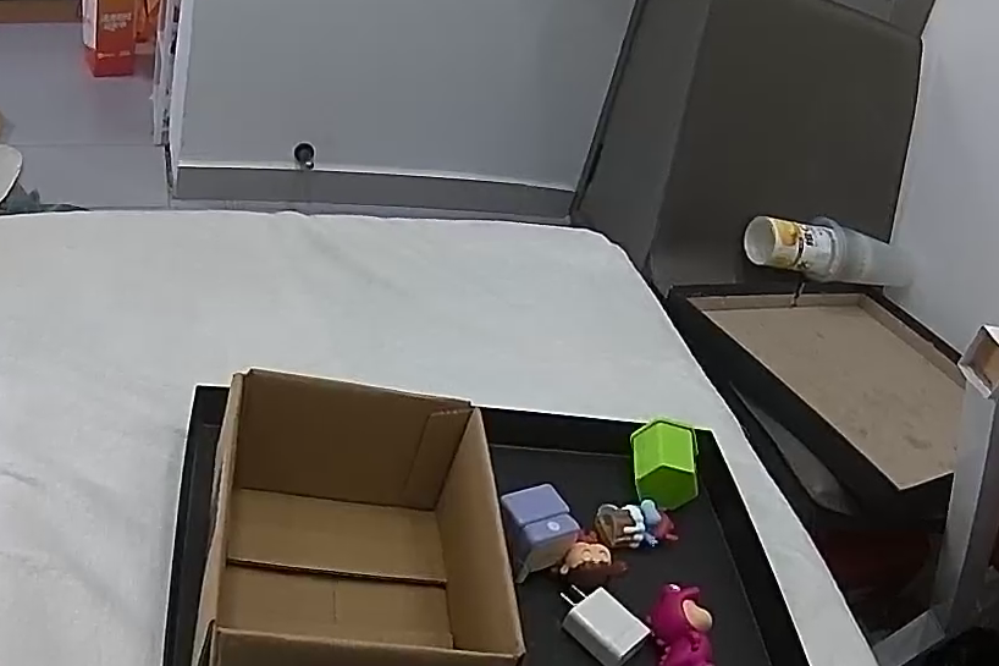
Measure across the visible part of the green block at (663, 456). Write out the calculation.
Physical span ≈ 6.3 cm
Opposite edges: (661, 419), (667, 508)
Span in pixels = √((667 − 661)² + (508 − 419)²) = 89 px
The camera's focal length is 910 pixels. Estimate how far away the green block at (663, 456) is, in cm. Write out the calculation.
Depth = focal length × physical span / span in pixels = 910 × 6.3 / 89 = 64.4 cm
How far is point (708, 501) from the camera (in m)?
0.642
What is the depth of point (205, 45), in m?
1.525
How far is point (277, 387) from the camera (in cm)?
51.3
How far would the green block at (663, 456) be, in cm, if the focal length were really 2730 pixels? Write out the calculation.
Depth = focal length × physical span / span in pixels = 2730 × 6.3 / 89 = 193.2 cm
